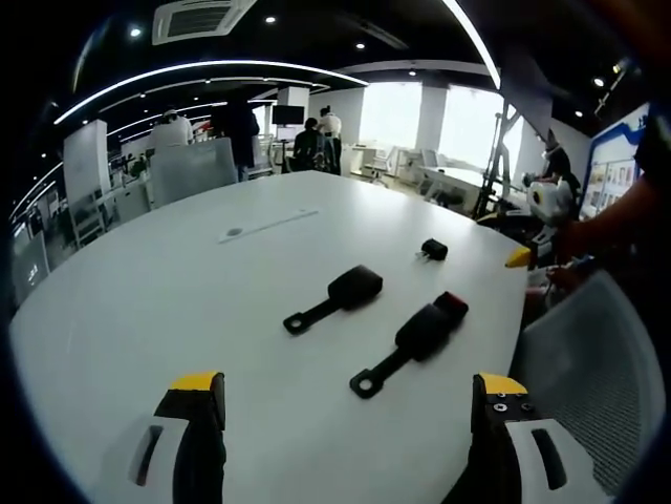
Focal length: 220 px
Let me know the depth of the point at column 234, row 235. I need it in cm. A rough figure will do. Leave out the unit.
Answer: 48
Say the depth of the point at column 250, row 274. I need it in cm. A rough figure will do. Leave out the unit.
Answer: 36
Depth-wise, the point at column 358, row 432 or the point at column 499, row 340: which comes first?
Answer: point at column 358, row 432
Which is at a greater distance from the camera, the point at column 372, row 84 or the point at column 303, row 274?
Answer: point at column 372, row 84
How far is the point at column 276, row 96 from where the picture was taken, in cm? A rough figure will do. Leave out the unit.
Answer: 447
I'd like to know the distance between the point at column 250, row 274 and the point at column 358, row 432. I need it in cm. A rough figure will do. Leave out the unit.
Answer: 30
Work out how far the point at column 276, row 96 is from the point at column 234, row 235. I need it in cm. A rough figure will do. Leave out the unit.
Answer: 631
